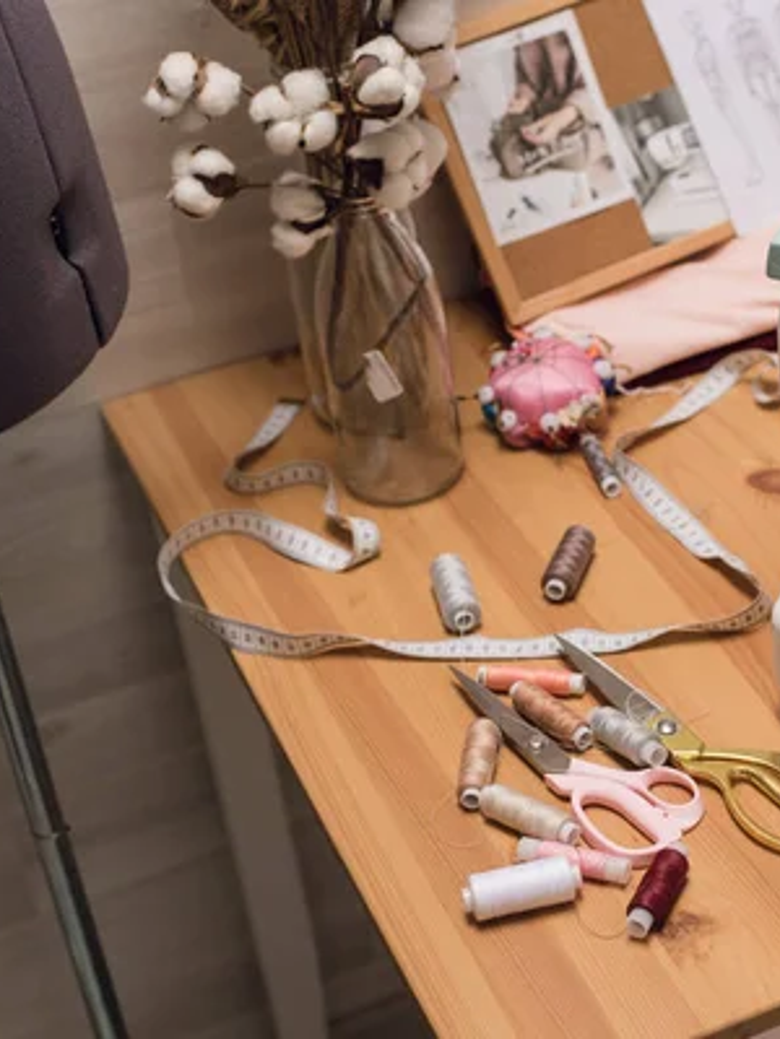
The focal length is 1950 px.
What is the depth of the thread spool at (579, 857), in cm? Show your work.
Edge pixels: (517, 843), (632, 876)
Actual size ~ 6.6 cm
Size in pixels = sqrt((632 - 517)**2 + (876 - 843)**2) = 120 px
Distance = focal length * actual size / size in pixels = 1950 * 6.6 / 120 = 107.2 cm
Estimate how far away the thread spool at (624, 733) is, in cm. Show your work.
Edge pixels: (588, 714), (666, 763)
Actual size ~ 5.5 cm
Size in pixels = sqrt((666 - 588)**2 + (763 - 714)**2) = 92 px
Distance = focal length * actual size / size in pixels = 1950 * 5.5 / 92 = 116.6 cm
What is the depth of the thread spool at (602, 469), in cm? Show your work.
Edge pixels: (583, 432), (617, 497)
Actual size ~ 5.3 cm
Size in pixels = sqrt((617 - 583)**2 + (497 - 432)**2) = 73 px
Distance = focal length * actual size / size in pixels = 1950 * 5.3 / 73 = 141.6 cm
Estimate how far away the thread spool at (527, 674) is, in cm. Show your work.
Edge pixels: (475, 676), (586, 684)
Actual size ~ 7.0 cm
Size in pixels = sqrt((586 - 475)**2 + (684 - 676)**2) = 111 px
Distance = focal length * actual size / size in pixels = 1950 * 7.0 / 111 = 123.0 cm
